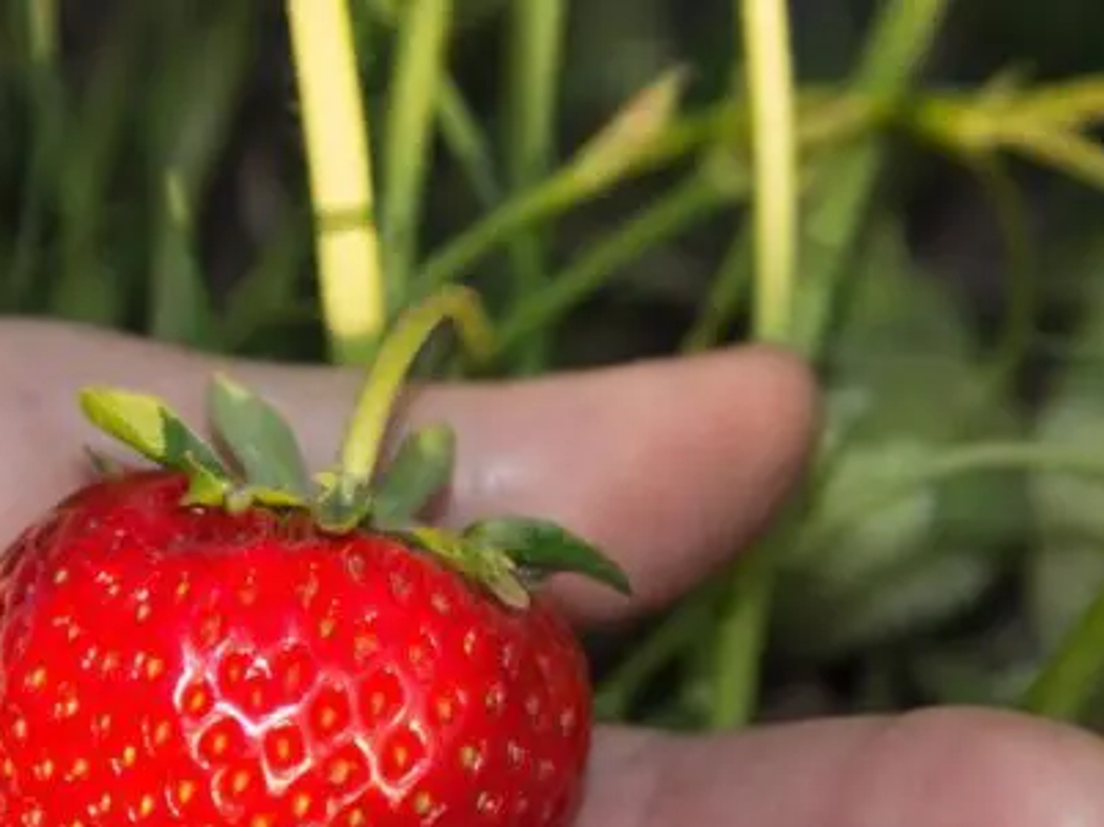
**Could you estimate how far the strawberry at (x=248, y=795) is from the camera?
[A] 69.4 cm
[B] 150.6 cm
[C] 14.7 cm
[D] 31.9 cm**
[D]

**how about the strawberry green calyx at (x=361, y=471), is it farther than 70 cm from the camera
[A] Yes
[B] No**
[B]

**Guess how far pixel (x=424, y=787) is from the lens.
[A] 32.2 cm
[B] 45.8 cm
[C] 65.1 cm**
[A]

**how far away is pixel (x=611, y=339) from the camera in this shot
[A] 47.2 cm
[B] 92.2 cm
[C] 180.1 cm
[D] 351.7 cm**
[A]

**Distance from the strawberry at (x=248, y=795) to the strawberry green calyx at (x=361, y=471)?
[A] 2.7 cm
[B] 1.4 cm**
[A]

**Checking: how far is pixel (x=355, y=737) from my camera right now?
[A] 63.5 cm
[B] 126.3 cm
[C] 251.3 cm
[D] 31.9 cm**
[D]

